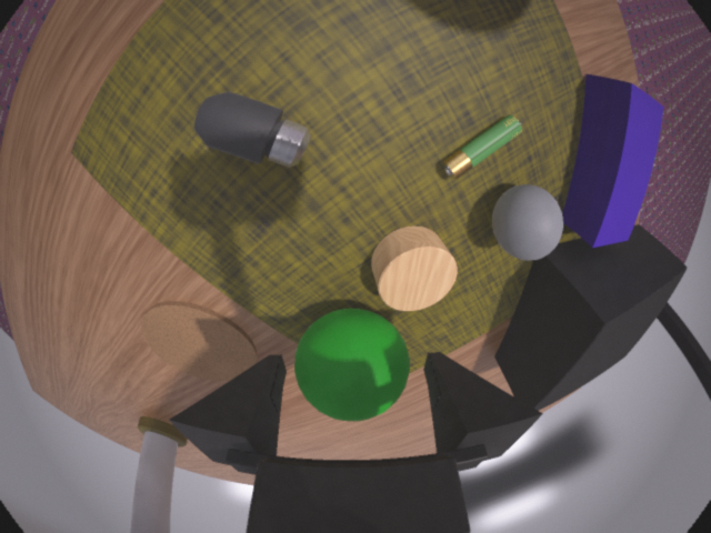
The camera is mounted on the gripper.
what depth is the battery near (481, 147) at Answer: About 101 mm
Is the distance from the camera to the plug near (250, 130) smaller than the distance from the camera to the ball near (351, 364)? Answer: Yep
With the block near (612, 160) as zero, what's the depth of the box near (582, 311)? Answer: About 27 mm
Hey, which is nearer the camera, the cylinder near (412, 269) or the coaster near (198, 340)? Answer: The cylinder
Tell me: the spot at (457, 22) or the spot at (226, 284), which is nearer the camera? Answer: The spot at (457, 22)
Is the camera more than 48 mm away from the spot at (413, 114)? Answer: Yep
